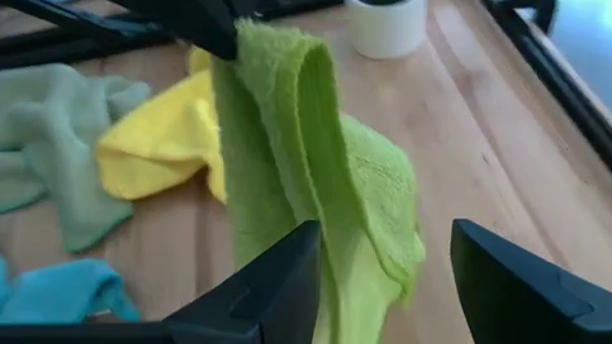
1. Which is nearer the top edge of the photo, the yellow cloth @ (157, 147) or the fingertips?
The yellow cloth @ (157, 147) is closer to the top edge than the fingertips.
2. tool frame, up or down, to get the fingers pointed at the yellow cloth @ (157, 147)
You'd move down.
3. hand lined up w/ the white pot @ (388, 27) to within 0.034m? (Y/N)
N
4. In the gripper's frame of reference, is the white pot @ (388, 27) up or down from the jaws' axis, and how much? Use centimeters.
You'd move 4.0cm up.
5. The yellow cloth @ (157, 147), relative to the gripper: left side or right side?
Pretty sure it's left.
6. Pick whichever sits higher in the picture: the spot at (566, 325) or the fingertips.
In the picture, the fingertips appear higher than the spot at (566, 325).
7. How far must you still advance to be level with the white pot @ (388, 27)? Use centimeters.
42.3cm ahead.
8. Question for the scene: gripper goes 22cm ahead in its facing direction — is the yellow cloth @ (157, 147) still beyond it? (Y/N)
Y
